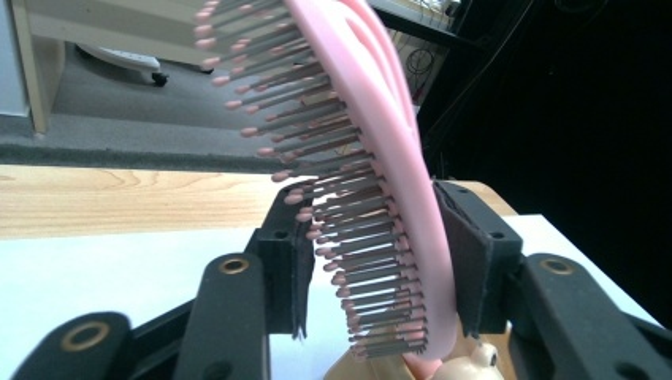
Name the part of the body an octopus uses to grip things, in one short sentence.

An octopus grips things with the suckers on its arms.

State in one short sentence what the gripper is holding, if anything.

The gripper is holding a pink hairbrush between its black jaws.

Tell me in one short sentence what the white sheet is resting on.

The white sheet is on a light wooden tabletop.

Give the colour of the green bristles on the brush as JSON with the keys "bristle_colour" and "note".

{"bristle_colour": "grey", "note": "The bristles are not green; they are grey with pink tips."}

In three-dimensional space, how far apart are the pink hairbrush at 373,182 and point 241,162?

Looks like 1.38m.

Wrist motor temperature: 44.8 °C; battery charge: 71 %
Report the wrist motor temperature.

44.8 °C

